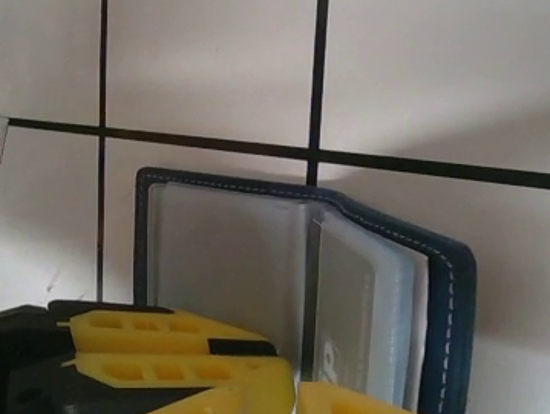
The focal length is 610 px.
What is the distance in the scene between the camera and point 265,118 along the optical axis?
197 millimetres

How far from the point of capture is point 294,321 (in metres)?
0.190

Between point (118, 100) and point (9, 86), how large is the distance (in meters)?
0.076

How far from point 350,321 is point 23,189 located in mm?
190

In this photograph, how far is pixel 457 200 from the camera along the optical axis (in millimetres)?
165

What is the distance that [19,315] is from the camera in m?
0.173

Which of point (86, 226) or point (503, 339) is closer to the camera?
point (503, 339)

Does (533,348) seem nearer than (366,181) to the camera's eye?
Yes

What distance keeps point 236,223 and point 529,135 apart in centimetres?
9.6

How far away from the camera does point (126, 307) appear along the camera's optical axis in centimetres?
19.5

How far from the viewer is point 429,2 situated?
0.533ft

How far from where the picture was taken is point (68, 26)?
0.248m

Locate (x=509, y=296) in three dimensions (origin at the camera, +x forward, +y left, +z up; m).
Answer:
(0.160, -0.061, -0.023)

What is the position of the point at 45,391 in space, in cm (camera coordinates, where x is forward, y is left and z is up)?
(13.7, 5.3, -4.2)

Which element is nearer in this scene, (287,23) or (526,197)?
(526,197)

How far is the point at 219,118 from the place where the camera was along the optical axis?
0.208 meters

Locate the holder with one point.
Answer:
(455,278)

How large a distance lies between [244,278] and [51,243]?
11.3 cm
